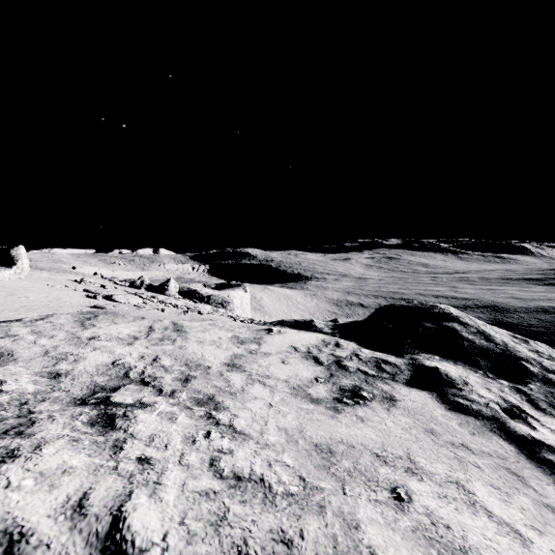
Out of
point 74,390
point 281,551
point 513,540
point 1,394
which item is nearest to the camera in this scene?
point 281,551

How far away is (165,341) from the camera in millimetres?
8611

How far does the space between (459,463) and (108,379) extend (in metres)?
6.59

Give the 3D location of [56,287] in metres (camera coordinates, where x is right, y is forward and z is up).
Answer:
(-15.28, 20.92, -0.75)

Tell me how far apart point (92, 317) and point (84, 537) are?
856 cm

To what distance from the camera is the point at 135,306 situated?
2071 cm

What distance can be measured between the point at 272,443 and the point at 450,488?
2639 millimetres

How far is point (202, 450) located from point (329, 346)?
6274 mm

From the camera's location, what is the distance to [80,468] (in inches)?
131

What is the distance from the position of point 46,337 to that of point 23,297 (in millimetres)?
9834

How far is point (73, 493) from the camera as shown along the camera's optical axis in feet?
9.97

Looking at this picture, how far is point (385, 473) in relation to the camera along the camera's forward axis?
15.3 ft

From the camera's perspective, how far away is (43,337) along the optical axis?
760cm

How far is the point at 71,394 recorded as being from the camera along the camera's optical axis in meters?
5.44

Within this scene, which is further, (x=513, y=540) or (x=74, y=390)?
(x=74, y=390)

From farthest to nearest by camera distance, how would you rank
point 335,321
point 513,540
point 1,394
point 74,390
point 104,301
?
point 104,301 → point 335,321 → point 74,390 → point 1,394 → point 513,540

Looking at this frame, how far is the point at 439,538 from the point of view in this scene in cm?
366

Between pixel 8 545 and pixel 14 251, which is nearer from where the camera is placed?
pixel 8 545

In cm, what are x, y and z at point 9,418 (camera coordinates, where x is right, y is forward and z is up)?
(-377, 424, -198)

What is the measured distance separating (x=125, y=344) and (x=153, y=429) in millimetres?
4374

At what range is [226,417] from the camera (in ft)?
17.3

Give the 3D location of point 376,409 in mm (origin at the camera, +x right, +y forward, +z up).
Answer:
(2084, 6633, -2805)

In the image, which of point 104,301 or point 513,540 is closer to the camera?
point 513,540
